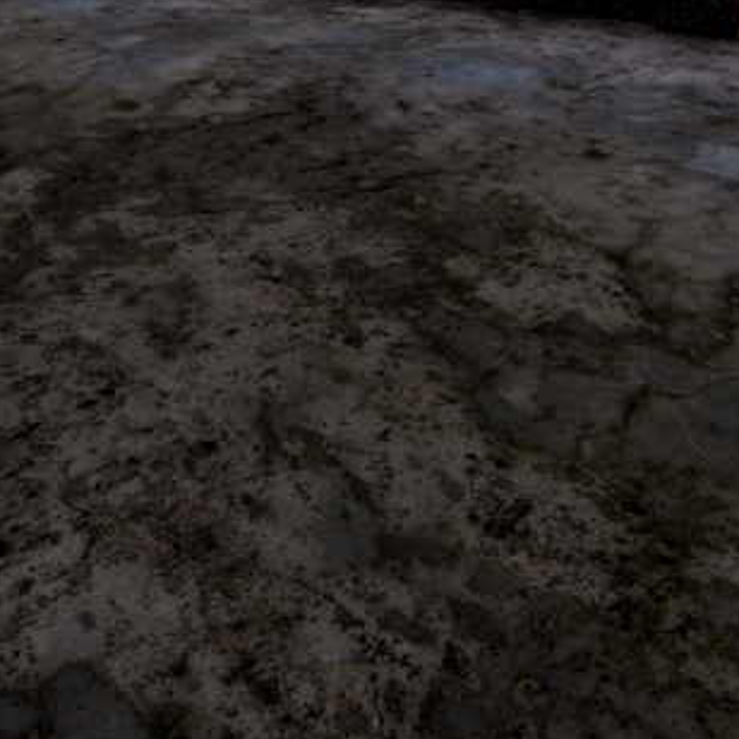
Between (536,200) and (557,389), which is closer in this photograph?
(557,389)

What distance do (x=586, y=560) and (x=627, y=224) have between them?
1.73 meters

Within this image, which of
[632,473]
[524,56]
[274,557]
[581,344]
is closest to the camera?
[274,557]

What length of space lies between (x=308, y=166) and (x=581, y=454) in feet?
7.03

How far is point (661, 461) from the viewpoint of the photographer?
2.21 metres

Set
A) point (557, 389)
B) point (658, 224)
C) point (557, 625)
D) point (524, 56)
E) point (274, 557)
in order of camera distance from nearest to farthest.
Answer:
point (557, 625) → point (274, 557) → point (557, 389) → point (658, 224) → point (524, 56)

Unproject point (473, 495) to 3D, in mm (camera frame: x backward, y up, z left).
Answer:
(-2121, -302, -263)

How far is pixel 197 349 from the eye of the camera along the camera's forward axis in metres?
2.60

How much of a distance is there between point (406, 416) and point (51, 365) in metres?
1.19

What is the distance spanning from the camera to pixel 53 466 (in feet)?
7.22

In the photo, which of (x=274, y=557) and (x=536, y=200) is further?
(x=536, y=200)

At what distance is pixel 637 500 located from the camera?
83.0 inches

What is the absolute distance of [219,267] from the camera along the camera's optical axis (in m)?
3.00

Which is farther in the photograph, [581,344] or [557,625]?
[581,344]

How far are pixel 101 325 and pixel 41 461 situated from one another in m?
0.65

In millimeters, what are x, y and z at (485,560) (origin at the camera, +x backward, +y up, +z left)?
(-1972, -426, -268)

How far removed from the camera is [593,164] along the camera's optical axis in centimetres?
369

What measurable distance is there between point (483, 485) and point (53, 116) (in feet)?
12.0

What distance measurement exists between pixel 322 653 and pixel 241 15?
592cm

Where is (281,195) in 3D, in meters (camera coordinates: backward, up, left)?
(-3.49, 0.82, 0.41)

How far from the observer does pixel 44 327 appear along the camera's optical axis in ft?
8.88

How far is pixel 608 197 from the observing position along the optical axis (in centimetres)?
341

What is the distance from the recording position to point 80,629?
72.2 inches
